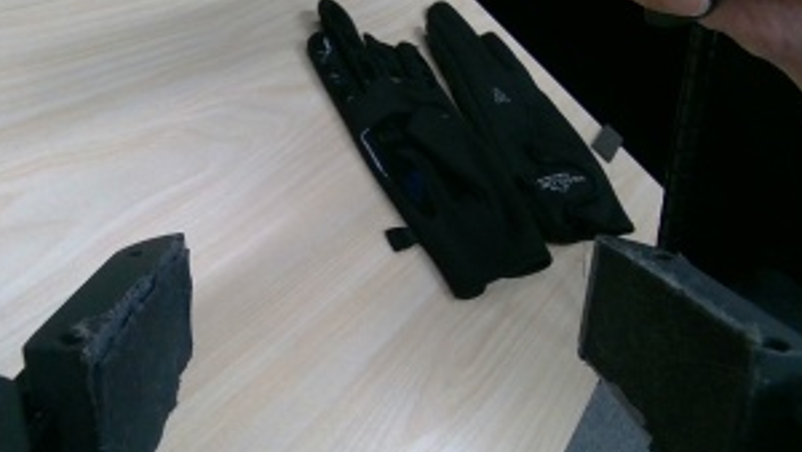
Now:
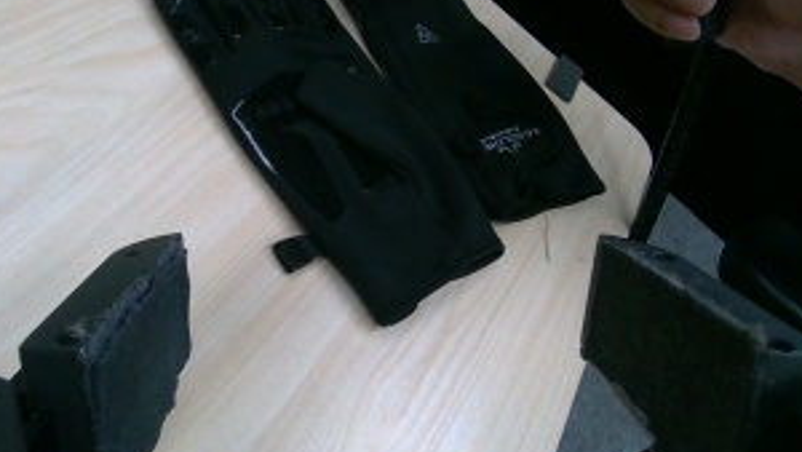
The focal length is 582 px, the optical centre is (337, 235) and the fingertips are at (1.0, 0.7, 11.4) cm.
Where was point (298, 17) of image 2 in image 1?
[408, 73]
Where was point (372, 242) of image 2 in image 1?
[456, 238]
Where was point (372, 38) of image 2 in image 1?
[459, 95]
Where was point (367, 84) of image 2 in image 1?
[455, 127]
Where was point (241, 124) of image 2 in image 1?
[367, 144]
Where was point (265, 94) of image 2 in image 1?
[384, 126]
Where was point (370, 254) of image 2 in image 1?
[454, 246]
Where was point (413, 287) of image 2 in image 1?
[483, 274]
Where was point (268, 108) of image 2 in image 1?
[386, 135]
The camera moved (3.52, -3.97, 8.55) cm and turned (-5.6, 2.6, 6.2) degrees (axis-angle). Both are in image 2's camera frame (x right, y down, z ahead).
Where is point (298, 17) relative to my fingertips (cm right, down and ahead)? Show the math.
In image 1: (408, 73)
Lens distortion: small
With the camera's turn undone = (408, 73) rotated by (5.6, -2.6, -6.2) degrees = (362, 5)
Parallax in x = 362 - 298 = 64 px
Pixels from centre = 362 - 337 = 25 px
Depth = (focal length * move right - pixels from centre * move ahead) / parallax = (582 * 3.52 - 25 * 8.55) / 64 = (2048.64 - 213.75) / 64 = 1834.89 / 64 = 28.7 cm
Right of the camera = (x - centre x) * depth / focal length = (298 - 337) * 28.7 / 582 = -1.9 cm
Down from the camera = (y - centre y) * depth / focal length = (17 - 235) * 28.7 / 582 = -10.8 cm
Offset = (right, down, depth) - fingertips = (-1.9, -10.8, 28.7) - (1.0, 0.7, 11.4) = (-2.9, -11.5, 17.3) cm
Would the fingertips close on that exact spot? no
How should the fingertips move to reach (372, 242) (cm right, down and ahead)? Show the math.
In image 1: (456, 238)
Lens distortion: small
With the camera's turn undone = (456, 238) rotated by (5.6, -2.6, -6.2) degrees = (426, 170)
Parallax in y = 170 - 242 = -72 px
Pixels from centre = 170 - 235 = -65 px
Depth = (focal length * move down - pixels from centre * move ahead) / parallax = (582 * (-3.97) - (-65) * 8.55) / (-72) = (-2310.54 - (-555.75)) / (-72) = -1754.79 / (-72) = 24.4 cm
Right of the camera = (x - centre x) * depth / focal length = (372 - 337) * 24.4 / 582 = 1.5 cm
Down from the camera = (y - centre y) * depth / focal length = (242 - 235) * 24.4 / 582 = 0.3 cm
Offset = (right, down, depth) - fingertips = (1.5, 0.3, 24.4) - (1.0, 0.7, 11.4) = (0.5, -0.4, 13.0) cm
Would the fingertips close on that exact spot? no
